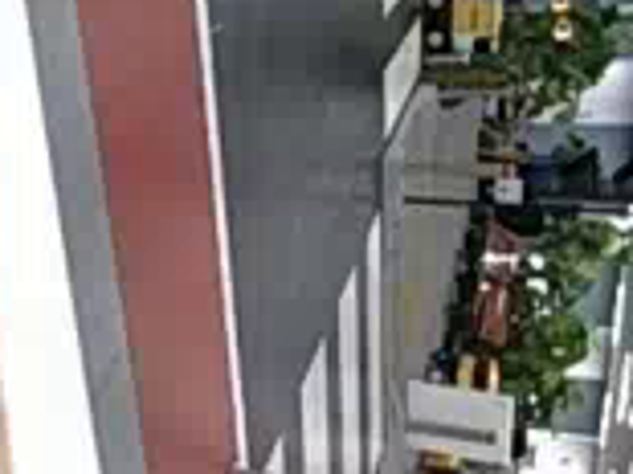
Question: Give me the range from the camera to the point at x=153, y=398.
Answer: The point at x=153, y=398 lies at roughly 2.90 meters from the camera.

Question: Tell me how far into the scene the point at x=598, y=71 sits, measured from the camera.
Answer: In camera coordinates, the point at x=598, y=71 has a depth of 9.28 meters.

Question: between the point at x=291, y=96 and the point at x=18, y=394 which is further from camera
Answer: Seen from the camera, of the point at x=291, y=96 and the point at x=18, y=394 the further one is the point at x=291, y=96.

Question: How far is the point at x=381, y=145 from where the picture was taken?
Answer: The depth of the point at x=381, y=145 is 6.90 meters.

